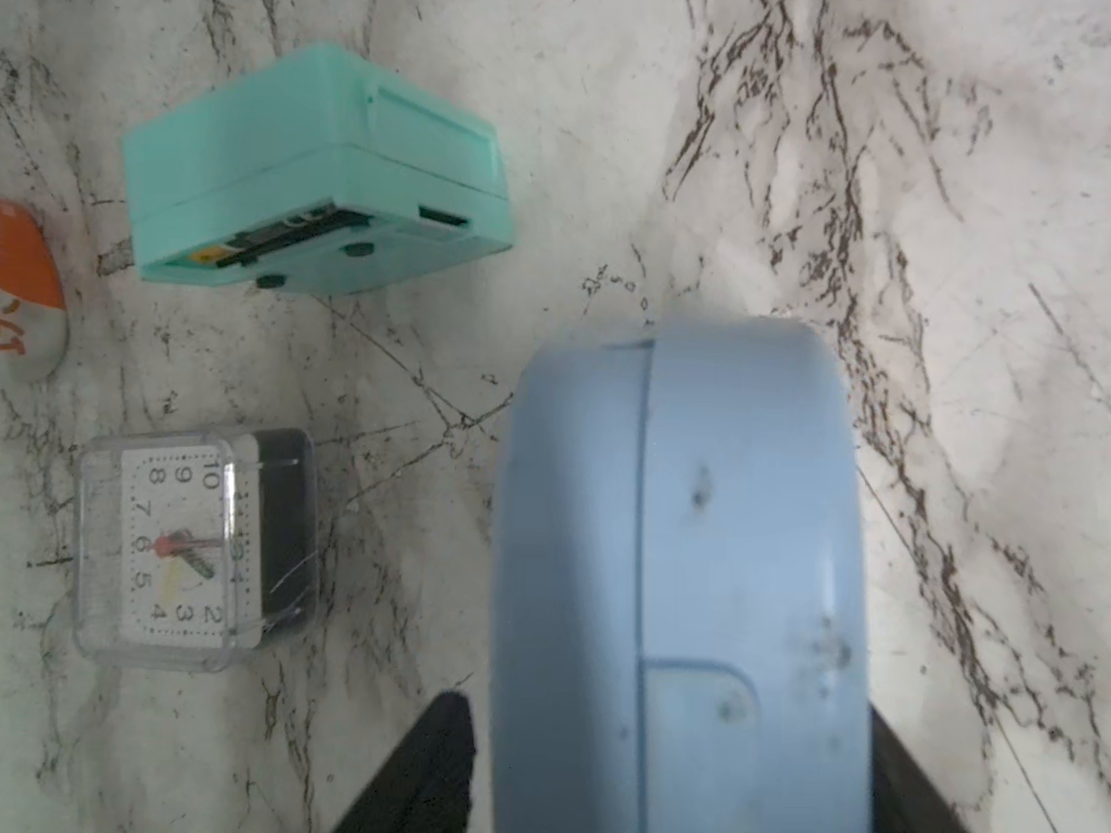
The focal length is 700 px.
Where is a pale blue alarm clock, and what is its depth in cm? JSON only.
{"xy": [681, 614], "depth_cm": 6.5}
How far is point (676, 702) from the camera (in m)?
0.064
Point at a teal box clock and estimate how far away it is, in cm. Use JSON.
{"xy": [315, 180], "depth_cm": 12.1}
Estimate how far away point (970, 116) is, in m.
0.138
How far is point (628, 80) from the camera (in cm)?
15.9
